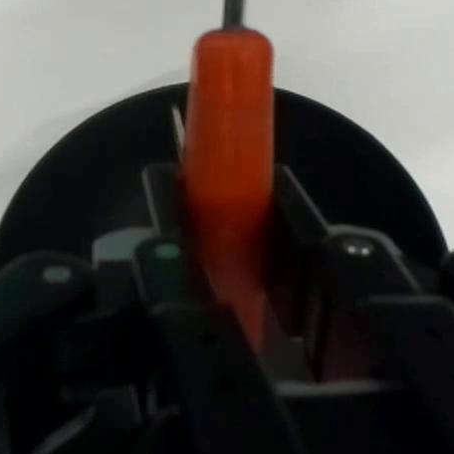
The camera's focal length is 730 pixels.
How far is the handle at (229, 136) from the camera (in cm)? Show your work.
True size ≈ 1.8 cm
Opposite edges: (184, 135), (274, 138)
Size in pixels = √((274 - 184)² + (138 - 135)²) = 90 px
Distance = focal length × true size / size in pixels = 730 × 1.8 / 90 = 14.6 cm
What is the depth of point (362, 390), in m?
0.093
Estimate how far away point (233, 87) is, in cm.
14.7
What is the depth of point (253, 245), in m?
0.151
